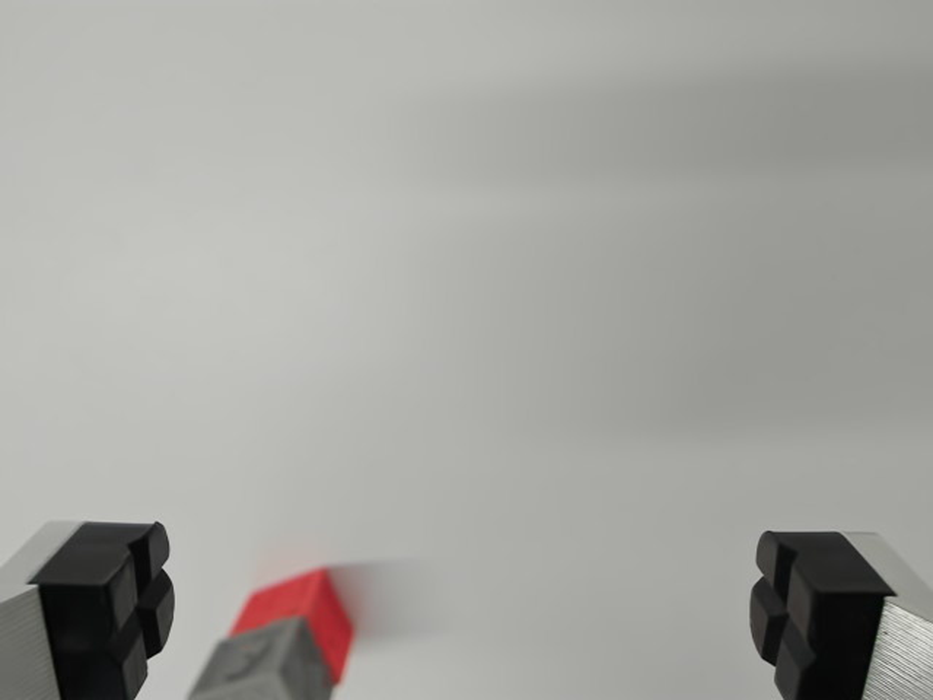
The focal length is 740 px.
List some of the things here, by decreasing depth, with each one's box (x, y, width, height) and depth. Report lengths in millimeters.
- red cube: [230, 569, 123, 115], 457 mm
- gray cube: [190, 617, 142, 83], 398 mm

